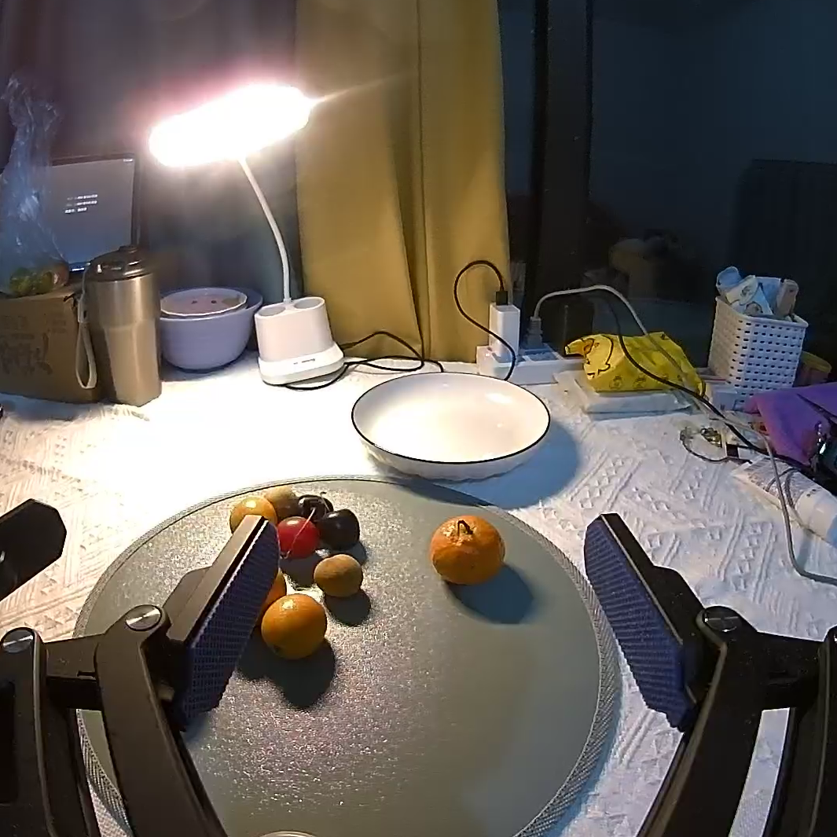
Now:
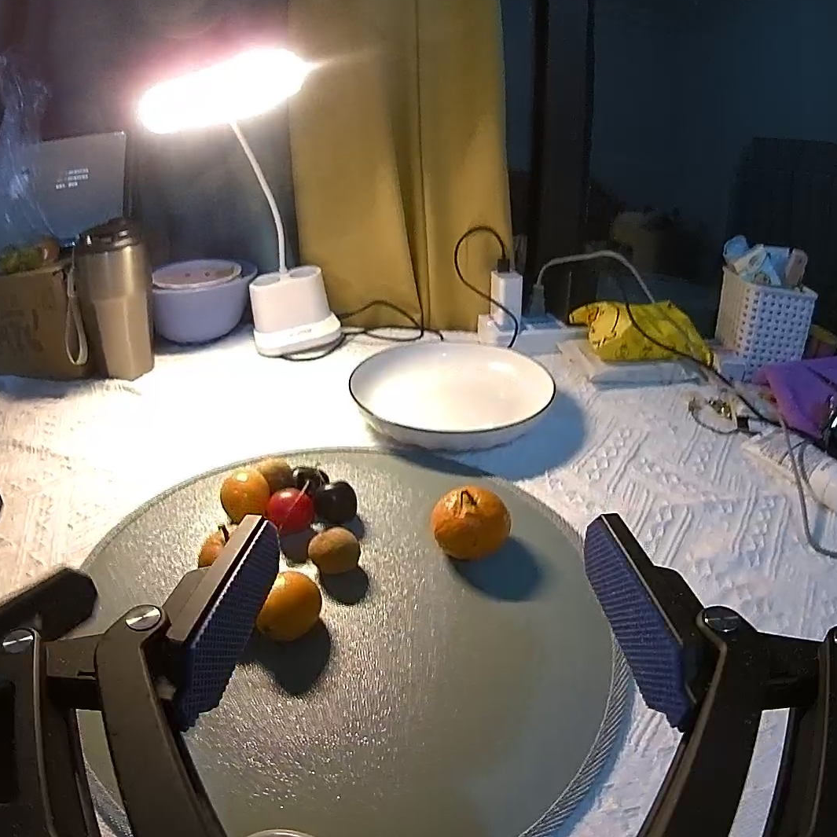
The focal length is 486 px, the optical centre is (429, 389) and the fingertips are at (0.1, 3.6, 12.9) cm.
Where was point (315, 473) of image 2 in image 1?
[320, 501]
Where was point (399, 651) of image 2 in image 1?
[400, 668]
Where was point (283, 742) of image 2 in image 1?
[291, 751]
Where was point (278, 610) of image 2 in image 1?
[286, 630]
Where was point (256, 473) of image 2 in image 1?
[264, 500]
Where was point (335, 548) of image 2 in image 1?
[339, 572]
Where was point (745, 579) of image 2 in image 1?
[730, 603]
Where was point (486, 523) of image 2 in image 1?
[481, 551]
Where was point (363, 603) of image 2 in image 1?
[365, 624]
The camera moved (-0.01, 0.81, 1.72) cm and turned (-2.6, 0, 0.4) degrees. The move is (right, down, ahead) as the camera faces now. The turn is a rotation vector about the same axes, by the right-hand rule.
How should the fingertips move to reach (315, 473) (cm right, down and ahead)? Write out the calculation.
Match in image 1: (320, 501)
Lens distortion: small
With the camera's turn undone = (320, 501) rotated by (2.6, 0, -0.4) degrees = (322, 479)
Shift in x = 322 - 315 = 7 px, too small to triangulate
Depth by eye ~ 30.0 cm
Right of the camera ~ -7.3 cm
Down from the camera ~ 5.3 cm
From the fingertips = (right, down, depth) - fingertips = (-7.3, 5.3, 30.0) - (0.1, 3.6, 12.9) = (-7.4, 1.7, 17.1) cm
Would the fingertips close on that exact spot? no
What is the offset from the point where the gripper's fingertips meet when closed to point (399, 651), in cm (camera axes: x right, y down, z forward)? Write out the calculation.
Match in image 1: (400, 668)
Lens distortion: too large to triangulate
Depth by eye ~ 21.0 cm
Right of the camera ~ -1.5 cm
Down from the camera ~ 12.6 cm
From the fingertips = (right, down, depth) - fingertips = (-1.5, 12.6, 21.0) - (0.1, 3.6, 12.9) = (-1.6, 9.0, 8.1) cm
Would the fingertips close on that exact spot? no
